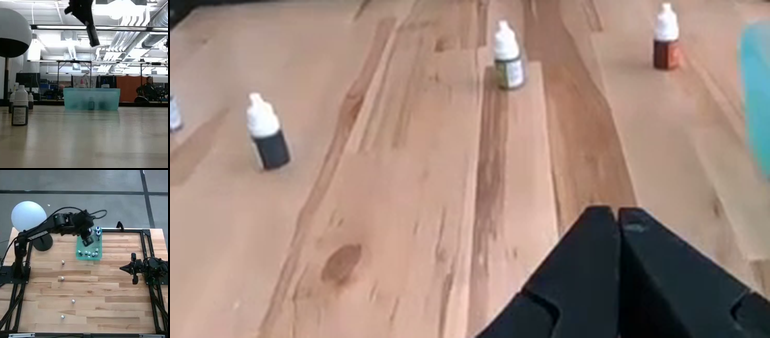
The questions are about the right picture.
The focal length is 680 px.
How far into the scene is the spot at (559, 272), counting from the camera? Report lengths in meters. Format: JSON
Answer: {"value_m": 0.080}
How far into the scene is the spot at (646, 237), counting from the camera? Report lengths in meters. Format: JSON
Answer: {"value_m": 0.090}
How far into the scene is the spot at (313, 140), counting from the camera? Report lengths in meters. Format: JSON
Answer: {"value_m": 0.473}
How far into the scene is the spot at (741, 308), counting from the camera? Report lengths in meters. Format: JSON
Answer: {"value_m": 0.069}
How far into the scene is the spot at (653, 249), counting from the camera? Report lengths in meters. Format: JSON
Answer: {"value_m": 0.085}
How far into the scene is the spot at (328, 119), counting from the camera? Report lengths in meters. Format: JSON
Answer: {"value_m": 0.495}
